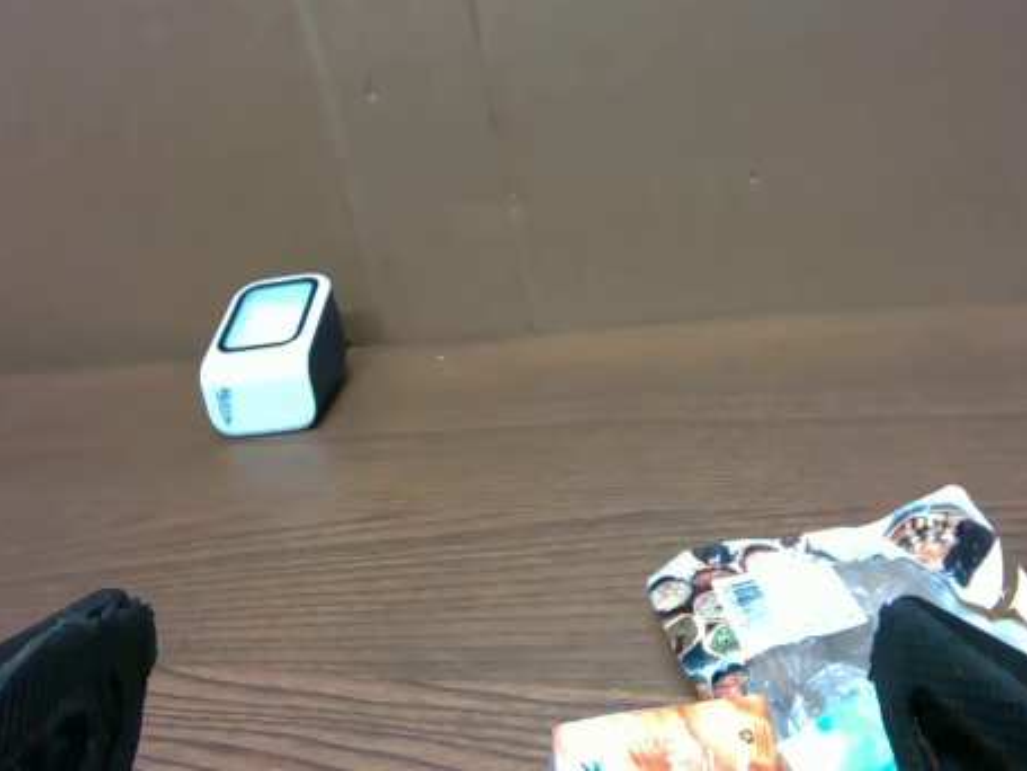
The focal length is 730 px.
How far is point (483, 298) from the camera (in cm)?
66.7
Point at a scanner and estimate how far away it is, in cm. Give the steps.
Pixel: (275, 355)
Edge pixels: (202, 367), (347, 346)
Apparent span = sqrt((347 - 202)^2 + (367 - 346)^2) = 147 px
True span ≈ 11.6 cm
Distance from the camera = focal length * true span / apparent span = 730 * 11.6 / 147 = 57.6 cm
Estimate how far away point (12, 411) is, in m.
0.71
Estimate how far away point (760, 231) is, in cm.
58.7
